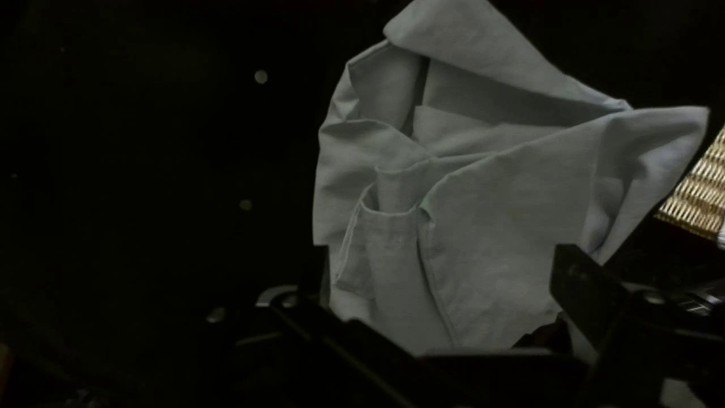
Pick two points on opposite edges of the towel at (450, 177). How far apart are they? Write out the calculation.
True span: about 18.5 cm
Edge pixels: (326, 116), (611, 257)
Span in pixels = sqrt((611 - 326)^2 + (257 - 116)^2) = 318 px
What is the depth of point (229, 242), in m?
0.230
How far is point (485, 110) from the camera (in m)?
0.223
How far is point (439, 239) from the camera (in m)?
0.216
